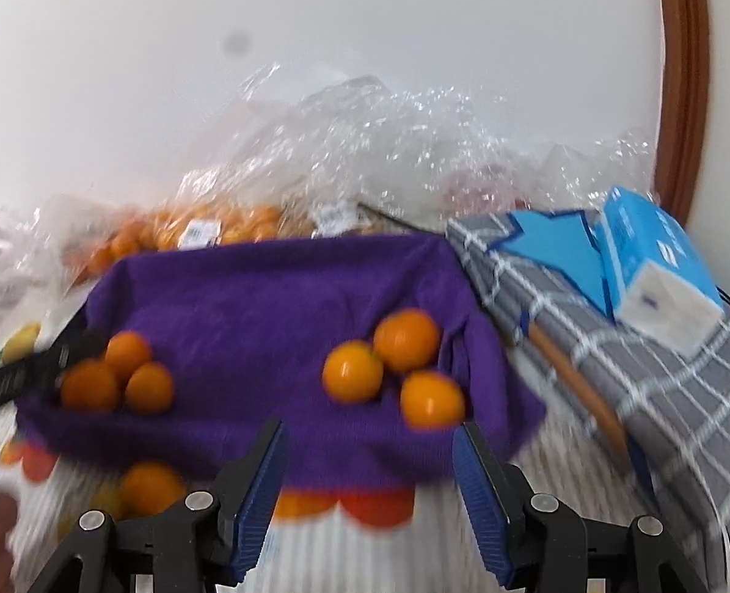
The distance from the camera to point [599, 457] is 16.9 centimetres.
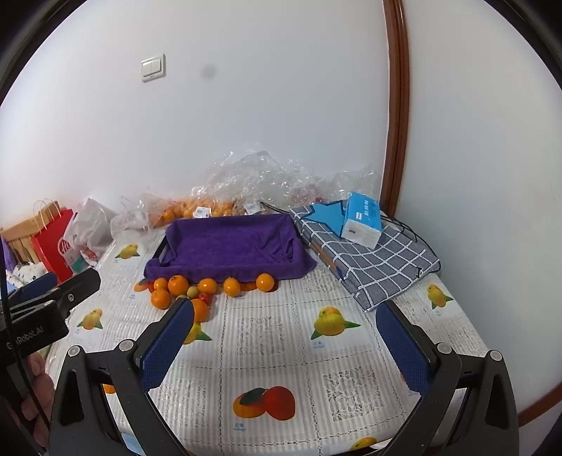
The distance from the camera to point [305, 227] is 50.5 centimetres.
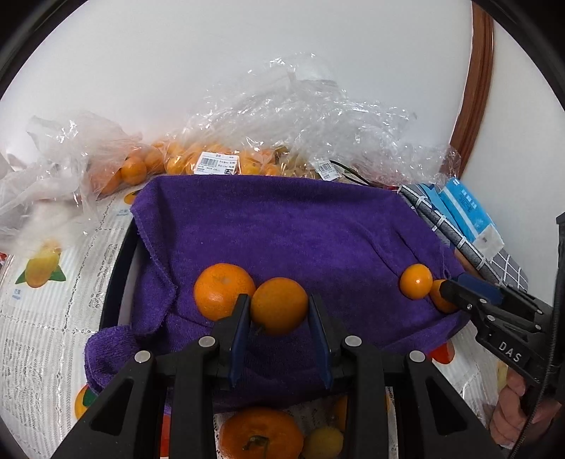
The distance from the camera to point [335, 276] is 18.9 centimetres.
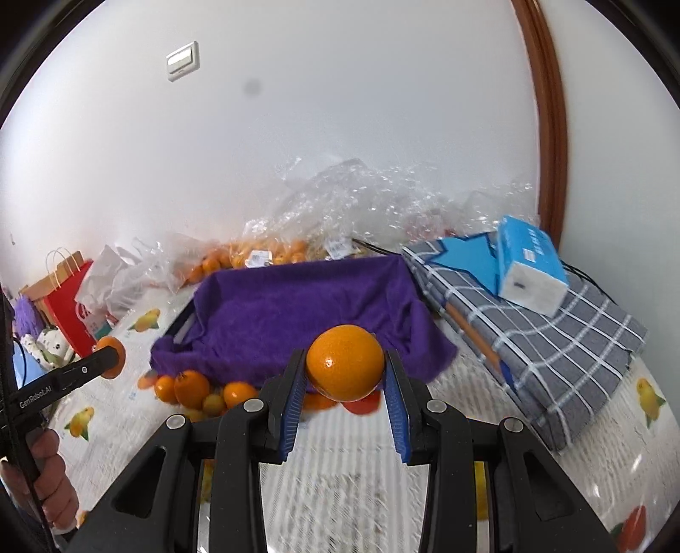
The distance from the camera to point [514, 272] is 25.6 centimetres.
